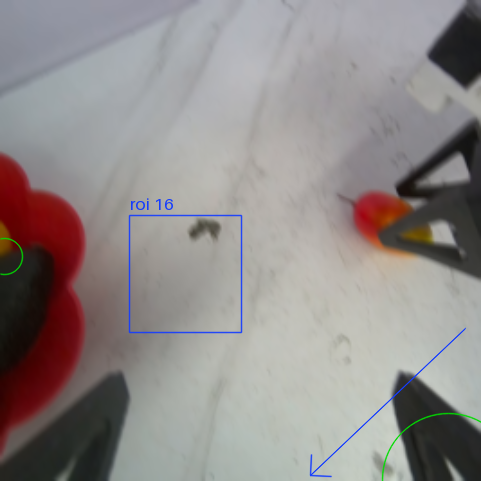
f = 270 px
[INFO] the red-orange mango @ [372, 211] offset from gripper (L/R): 10.6 cm to the right.
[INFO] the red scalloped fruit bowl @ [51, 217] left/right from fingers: 17.5 cm to the left.
